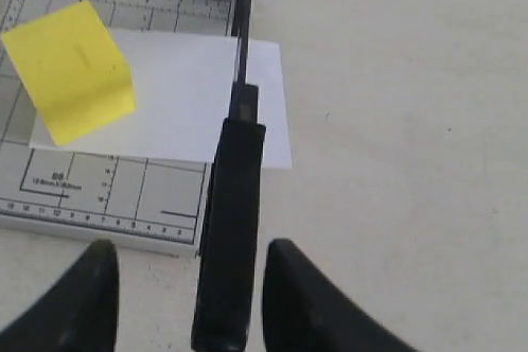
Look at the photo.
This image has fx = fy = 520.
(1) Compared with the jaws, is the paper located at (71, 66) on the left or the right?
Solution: Left
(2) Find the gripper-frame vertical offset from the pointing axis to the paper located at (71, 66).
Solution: 0.1cm up
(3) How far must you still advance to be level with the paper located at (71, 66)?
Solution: 21.4cm
